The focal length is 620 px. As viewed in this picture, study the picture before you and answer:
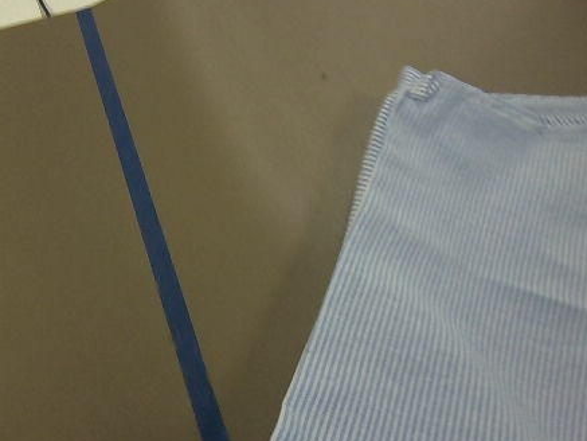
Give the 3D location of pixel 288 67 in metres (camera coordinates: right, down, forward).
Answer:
(-0.003, -0.094, 0.384)

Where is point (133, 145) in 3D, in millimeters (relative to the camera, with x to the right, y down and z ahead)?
(-89, -42, 346)

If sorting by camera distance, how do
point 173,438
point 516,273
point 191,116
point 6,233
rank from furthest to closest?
point 191,116 → point 6,233 → point 516,273 → point 173,438

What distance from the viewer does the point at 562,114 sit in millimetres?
340

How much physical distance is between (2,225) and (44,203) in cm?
2.4

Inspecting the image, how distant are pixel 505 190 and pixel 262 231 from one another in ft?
0.392

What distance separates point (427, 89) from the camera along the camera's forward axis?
1.143 ft

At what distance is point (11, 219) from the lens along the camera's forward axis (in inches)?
12.67

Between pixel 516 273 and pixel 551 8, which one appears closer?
pixel 516 273

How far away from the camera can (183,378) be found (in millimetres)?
266

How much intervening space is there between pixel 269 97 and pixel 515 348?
0.195 m

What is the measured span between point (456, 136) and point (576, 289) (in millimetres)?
96

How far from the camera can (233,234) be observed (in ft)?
1.010

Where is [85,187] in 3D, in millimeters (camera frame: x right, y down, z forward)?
(-112, -18, 331)

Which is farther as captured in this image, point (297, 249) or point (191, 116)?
point (191, 116)

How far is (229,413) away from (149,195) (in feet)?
0.409

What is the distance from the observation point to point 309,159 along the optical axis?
33.7 centimetres

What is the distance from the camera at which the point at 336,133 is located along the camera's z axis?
34.8 centimetres

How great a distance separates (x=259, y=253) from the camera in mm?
301

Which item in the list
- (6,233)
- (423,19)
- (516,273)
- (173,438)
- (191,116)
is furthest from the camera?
(423,19)

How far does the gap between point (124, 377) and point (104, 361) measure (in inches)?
0.52

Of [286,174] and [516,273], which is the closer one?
[516,273]

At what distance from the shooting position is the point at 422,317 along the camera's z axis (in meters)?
0.260
